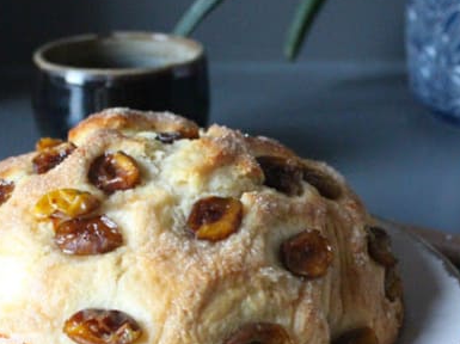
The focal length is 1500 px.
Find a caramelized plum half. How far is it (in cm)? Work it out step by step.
Pixel: (102, 329)
Edges: (63, 326), (141, 332)
Apparent span = sqrt((141 - 63)**2 + (332 - 326)**2) = 78 px
Real span ~ 3.0 cm
Depth = focal length * real span / apparent span = 1500 * 3.0 / 78 = 57.7 cm
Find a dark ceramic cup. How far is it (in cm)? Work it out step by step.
Pixel: (118, 78)
Edges: (35, 84), (206, 71)
Apparent span = sqrt((206 - 35)**2 + (84 - 71)**2) = 171 px
Real span ~ 9.9 cm
Depth = focal length * real span / apparent span = 1500 * 9.9 / 171 = 86.8 cm
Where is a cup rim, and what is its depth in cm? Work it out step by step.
Pixel: (116, 71)
Edges: (34, 61), (204, 50)
Apparent span = sqrt((204 - 34)**2 + (61 - 50)**2) = 170 px
Real span ~ 9.8 cm
Depth = focal length * real span / apparent span = 1500 * 9.8 / 170 = 86.5 cm
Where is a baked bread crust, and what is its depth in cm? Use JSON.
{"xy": [155, 281], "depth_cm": 58.1}
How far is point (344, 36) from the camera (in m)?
1.121
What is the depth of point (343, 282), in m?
0.623
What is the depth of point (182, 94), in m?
0.863
